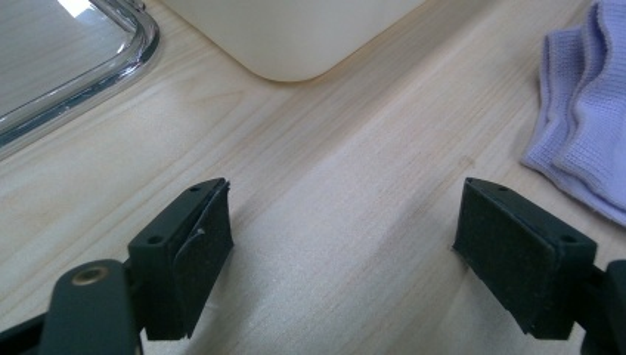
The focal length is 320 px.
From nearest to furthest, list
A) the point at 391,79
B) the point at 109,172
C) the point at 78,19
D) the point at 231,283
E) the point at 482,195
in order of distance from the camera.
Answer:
the point at 482,195 < the point at 231,283 < the point at 109,172 < the point at 391,79 < the point at 78,19

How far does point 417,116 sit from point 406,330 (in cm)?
8.1

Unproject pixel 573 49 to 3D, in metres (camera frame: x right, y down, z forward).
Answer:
(0.104, -0.051, 0.126)

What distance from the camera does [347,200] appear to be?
11.2 centimetres

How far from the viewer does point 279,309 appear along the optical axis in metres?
0.095

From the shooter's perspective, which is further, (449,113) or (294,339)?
(449,113)

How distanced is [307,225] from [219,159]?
4.3 centimetres

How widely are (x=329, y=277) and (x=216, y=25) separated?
114 millimetres

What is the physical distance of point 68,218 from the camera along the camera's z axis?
111mm

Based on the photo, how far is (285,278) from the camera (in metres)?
0.099

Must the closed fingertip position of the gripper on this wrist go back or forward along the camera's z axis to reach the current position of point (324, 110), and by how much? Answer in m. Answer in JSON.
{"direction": "forward", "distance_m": 0.021}

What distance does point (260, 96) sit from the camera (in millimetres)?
137

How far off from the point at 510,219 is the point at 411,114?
72 mm

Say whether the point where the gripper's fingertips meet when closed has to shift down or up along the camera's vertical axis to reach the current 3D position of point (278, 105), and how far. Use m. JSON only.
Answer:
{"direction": "up", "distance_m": 0.037}

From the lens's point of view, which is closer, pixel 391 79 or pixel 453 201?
pixel 453 201

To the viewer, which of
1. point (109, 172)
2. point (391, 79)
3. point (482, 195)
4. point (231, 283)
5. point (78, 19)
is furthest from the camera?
point (78, 19)

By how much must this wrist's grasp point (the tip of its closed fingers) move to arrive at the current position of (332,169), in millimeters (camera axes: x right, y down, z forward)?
(-3, -9, 6)

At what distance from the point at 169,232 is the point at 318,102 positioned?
0.088 metres

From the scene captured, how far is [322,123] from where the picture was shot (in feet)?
0.425

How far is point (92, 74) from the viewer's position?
0.140 meters

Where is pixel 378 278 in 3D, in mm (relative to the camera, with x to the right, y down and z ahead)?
(21, 31, 99)

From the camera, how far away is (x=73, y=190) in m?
0.116

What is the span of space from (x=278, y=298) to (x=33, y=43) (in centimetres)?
17.3

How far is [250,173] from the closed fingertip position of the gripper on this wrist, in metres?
0.035

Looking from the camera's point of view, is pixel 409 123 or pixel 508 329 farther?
pixel 409 123

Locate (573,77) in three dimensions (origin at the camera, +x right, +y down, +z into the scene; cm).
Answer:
(10.5, -4.0, 12.7)

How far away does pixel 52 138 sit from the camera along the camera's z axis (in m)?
0.128
